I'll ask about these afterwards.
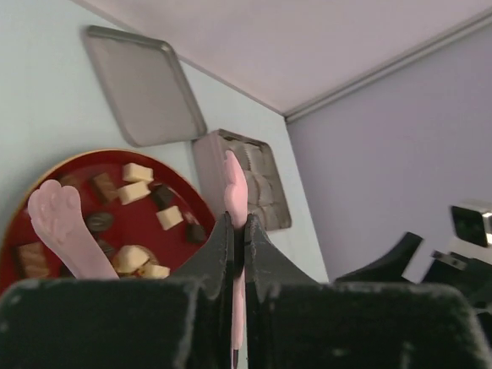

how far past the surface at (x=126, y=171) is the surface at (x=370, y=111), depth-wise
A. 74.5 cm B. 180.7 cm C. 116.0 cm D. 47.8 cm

D.

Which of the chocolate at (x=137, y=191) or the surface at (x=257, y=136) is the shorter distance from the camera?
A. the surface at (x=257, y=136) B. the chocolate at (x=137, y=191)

B.

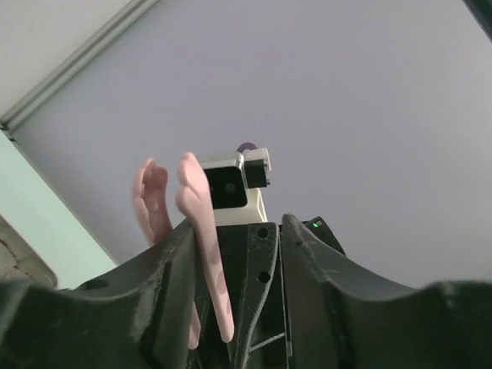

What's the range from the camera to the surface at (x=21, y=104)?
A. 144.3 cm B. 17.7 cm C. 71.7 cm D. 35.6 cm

C.

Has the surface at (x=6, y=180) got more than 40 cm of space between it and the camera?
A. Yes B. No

A.

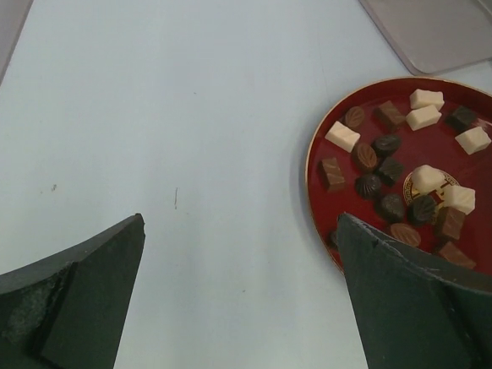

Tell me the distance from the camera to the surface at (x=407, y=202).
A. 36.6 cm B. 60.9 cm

A.

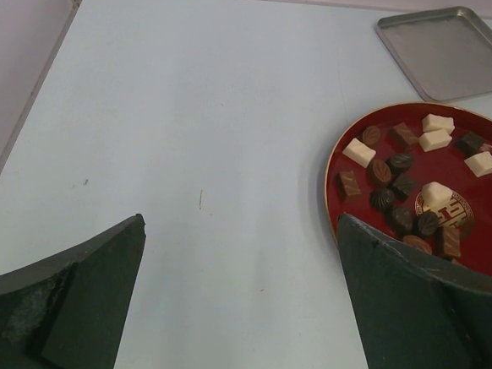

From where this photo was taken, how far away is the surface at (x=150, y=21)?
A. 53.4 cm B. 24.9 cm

A.

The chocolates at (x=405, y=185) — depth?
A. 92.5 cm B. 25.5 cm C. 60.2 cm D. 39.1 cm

D.

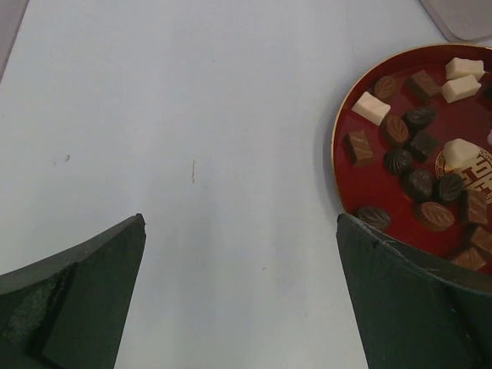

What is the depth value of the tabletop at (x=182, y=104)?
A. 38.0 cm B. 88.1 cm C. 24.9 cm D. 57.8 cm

A.

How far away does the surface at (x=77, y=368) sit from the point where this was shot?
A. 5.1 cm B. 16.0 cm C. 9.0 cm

C.

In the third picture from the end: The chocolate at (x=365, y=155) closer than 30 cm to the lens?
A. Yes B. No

B.

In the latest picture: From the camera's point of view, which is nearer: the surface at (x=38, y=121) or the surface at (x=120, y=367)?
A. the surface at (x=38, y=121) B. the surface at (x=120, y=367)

B.

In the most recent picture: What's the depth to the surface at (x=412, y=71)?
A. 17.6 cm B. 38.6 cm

B.

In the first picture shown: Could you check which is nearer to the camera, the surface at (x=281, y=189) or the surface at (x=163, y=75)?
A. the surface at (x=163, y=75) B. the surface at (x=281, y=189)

A.

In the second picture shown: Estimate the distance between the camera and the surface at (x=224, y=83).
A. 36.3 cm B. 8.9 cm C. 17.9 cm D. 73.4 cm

D.

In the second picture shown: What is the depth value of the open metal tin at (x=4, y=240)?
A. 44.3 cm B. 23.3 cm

A.

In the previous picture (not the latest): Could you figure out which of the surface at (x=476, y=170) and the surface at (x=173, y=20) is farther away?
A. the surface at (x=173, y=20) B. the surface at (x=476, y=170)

A.

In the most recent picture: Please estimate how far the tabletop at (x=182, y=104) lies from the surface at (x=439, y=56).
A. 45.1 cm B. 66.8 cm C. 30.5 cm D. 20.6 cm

C.

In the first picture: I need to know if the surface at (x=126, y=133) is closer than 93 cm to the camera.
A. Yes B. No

A.

